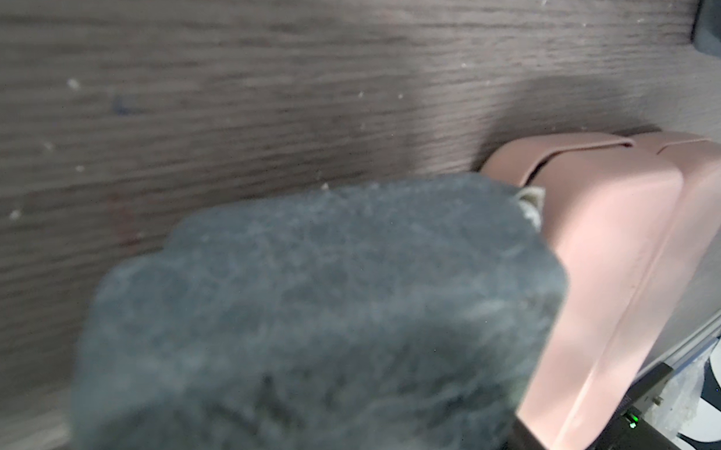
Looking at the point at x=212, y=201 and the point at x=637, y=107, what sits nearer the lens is the point at x=212, y=201.
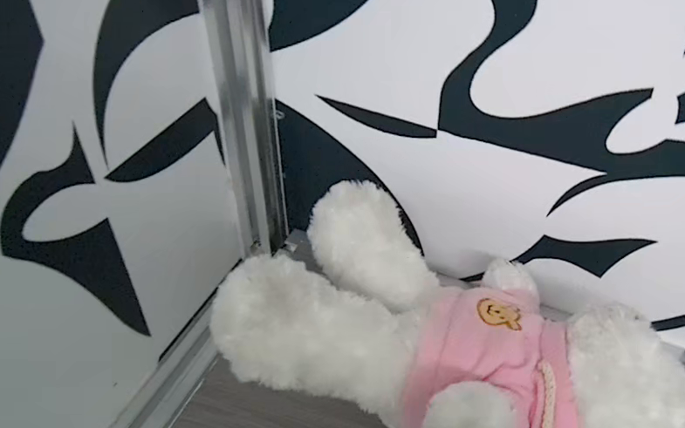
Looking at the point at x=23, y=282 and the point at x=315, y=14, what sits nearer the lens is the point at x=23, y=282.
